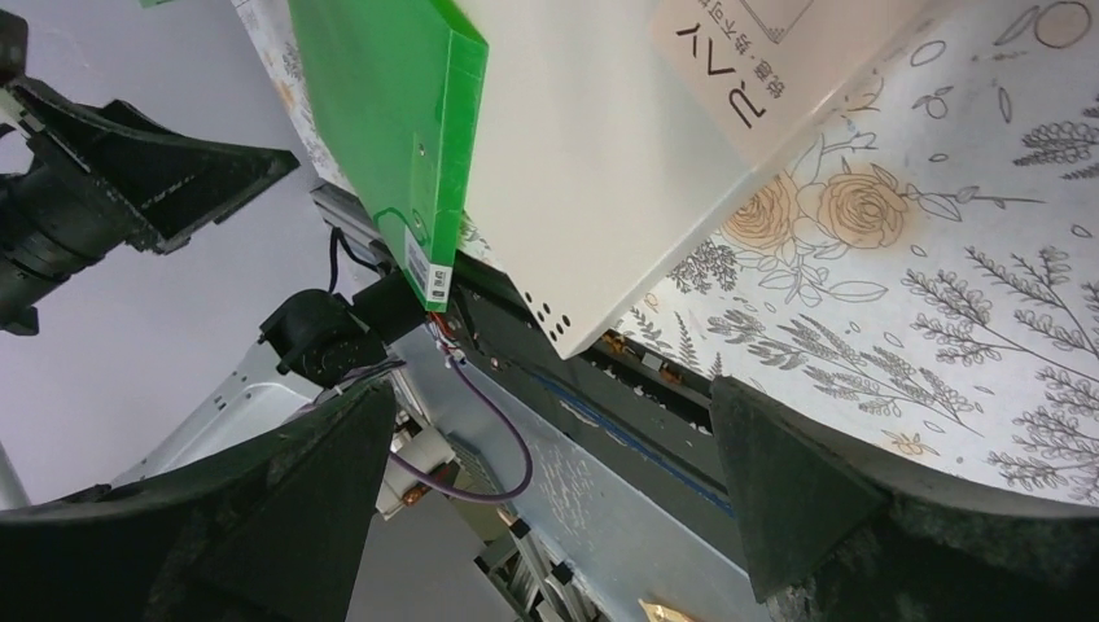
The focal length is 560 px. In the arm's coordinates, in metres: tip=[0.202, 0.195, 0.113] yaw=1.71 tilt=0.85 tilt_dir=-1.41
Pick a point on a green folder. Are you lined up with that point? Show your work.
Green folder: at (394, 52)
Where the gripper would land if it went straight down: (790, 206)
Offset right in the image ≈ -0.249 m
Offset up in the image ≈ -0.029 m (as if seen from straight overhead; perspective puts the point's pixel above the landing spot)
Image right, in the arm's axes = (cos(yaw), sin(yaw)) = (cos(1.71), sin(1.71)) = (-0.139, 0.990)
Image up, in the arm's axes = (-sin(yaw), cos(yaw)) = (-0.990, -0.139)
Move = offset right × image right + offset up × image up = -0.249 × (-0.139, 0.990) + (-0.029) × (-0.990, -0.139) = (0.063, -0.242) m
Target = tip + move = (0.202, 0.195) + (0.063, -0.242) = (0.265, -0.047) m
Distance to move = √(0.063² + (-0.242)²) = 0.250 m
Lined up (within 0.02 m)? 0.250 ≥ 0.02, so no
